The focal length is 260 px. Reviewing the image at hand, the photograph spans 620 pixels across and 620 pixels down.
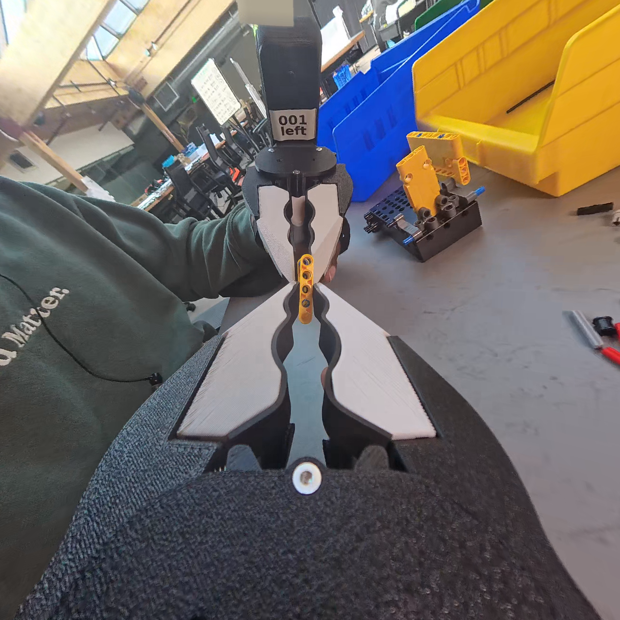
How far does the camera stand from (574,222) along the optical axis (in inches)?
7.06

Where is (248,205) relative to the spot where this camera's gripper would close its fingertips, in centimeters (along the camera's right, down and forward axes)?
(-4.8, -6.7, 4.9)

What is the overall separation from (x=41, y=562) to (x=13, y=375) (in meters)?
0.127

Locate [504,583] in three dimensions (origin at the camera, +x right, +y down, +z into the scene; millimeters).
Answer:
(29, 41, 40)

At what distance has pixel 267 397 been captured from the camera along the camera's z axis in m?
0.072

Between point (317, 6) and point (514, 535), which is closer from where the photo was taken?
point (514, 535)

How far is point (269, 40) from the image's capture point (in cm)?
16.6

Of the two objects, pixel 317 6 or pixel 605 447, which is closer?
pixel 605 447

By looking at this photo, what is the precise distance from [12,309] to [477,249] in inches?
15.18

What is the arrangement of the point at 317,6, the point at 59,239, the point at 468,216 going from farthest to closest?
the point at 317,6
the point at 59,239
the point at 468,216

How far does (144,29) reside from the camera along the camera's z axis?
16.403 feet

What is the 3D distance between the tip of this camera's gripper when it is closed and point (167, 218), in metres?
4.276

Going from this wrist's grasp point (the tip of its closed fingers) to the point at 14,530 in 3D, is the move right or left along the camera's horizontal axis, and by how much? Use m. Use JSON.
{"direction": "left", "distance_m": 0.188}

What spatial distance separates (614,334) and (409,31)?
2.798 m

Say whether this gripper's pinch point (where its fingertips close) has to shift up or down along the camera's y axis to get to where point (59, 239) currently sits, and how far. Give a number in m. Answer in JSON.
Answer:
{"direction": "up", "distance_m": 0.063}

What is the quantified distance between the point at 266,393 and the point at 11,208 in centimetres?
37.8

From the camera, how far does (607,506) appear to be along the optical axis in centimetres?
10.0

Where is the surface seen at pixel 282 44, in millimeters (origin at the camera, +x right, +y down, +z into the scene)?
(-18, -173, 169)

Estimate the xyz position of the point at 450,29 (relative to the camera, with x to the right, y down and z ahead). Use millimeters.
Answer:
(178, -353, 328)

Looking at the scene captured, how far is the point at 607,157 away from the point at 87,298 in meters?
0.450

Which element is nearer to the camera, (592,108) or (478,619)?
(478,619)

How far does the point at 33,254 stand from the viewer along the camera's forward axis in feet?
0.828

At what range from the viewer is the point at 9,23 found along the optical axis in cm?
366.8

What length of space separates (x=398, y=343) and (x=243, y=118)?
522.1 cm

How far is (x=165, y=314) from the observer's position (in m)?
0.334

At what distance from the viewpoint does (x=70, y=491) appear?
0.187 meters

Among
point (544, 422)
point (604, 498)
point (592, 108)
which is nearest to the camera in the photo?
point (604, 498)
